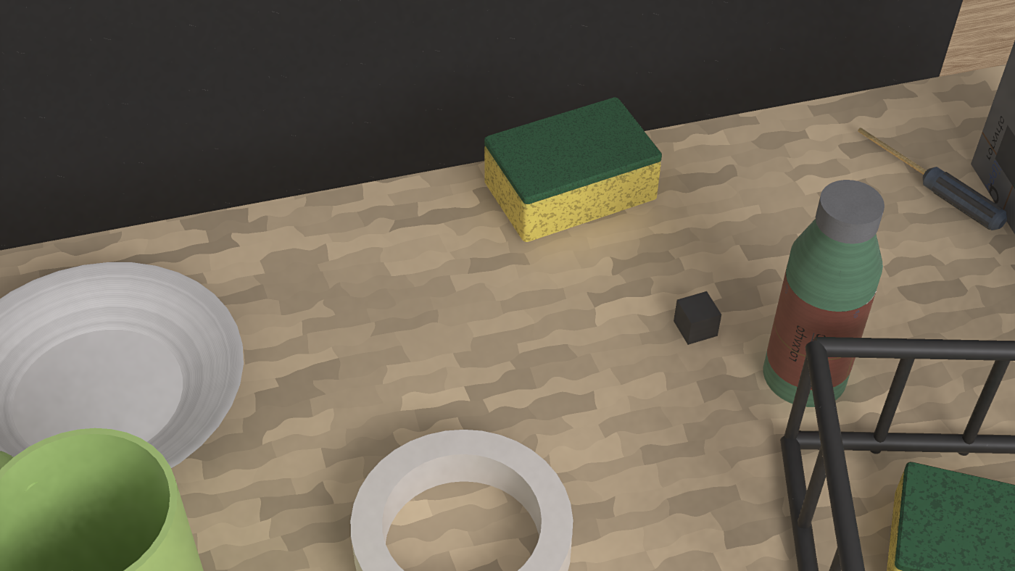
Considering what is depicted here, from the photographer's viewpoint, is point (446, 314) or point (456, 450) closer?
point (456, 450)

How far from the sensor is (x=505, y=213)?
2.687 ft

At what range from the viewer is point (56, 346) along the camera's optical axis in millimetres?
747

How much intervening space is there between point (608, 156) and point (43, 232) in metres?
0.432

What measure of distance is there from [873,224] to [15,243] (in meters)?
0.624

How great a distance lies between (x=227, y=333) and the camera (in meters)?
0.733

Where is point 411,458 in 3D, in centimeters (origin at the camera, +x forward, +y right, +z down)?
(67.6, -4.7, 8.5)

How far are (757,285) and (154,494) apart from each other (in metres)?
0.364

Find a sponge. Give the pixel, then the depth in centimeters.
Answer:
[571,168], 79.5 centimeters

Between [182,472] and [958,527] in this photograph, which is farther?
[182,472]

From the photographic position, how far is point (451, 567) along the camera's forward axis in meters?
0.662

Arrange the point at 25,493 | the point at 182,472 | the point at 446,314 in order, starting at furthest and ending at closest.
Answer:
the point at 446,314, the point at 182,472, the point at 25,493

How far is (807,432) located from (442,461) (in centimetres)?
18.8

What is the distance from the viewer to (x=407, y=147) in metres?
1.015

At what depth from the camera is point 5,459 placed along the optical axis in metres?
0.583

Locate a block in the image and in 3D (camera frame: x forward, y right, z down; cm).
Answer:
(697, 317), at (74.5, 10.3, 1.8)

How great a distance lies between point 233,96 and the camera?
0.937 meters

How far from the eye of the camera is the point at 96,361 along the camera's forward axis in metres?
0.740

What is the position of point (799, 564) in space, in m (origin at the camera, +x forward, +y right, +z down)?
(0.655, 0.140, 0.134)
